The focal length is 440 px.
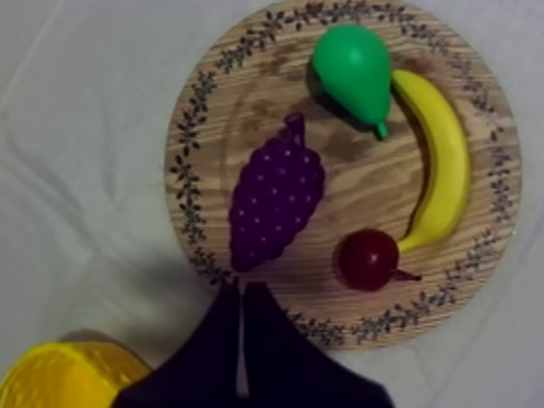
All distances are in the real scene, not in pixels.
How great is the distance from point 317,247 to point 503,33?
283 millimetres

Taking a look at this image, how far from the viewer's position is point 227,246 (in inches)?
15.27

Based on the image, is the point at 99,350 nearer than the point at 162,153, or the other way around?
the point at 99,350

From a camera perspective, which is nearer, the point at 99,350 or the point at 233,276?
the point at 99,350

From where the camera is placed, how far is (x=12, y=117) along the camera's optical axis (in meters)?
0.435

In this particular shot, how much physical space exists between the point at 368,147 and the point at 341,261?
0.106 meters

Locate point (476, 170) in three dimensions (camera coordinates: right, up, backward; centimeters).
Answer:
(18.4, 2.9, -35.8)

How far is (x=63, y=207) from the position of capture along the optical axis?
422mm

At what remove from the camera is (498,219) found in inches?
13.85

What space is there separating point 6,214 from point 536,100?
58.1 cm

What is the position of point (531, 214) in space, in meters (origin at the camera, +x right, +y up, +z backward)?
(0.245, -0.010, -0.356)

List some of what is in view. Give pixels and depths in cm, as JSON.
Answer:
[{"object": "green toy pear", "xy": [353, 66], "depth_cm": 32.4}, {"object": "yellow toy banana", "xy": [442, 160], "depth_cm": 33.7}, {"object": "small red fruit", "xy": [366, 260], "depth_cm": 33.3}]

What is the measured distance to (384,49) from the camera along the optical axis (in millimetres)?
329

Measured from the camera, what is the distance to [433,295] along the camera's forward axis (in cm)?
36.0

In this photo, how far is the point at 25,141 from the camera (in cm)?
43.1

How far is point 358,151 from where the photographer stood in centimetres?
38.0

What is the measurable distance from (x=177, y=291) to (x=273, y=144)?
16.9 cm

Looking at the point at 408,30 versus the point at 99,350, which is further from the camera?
the point at 408,30
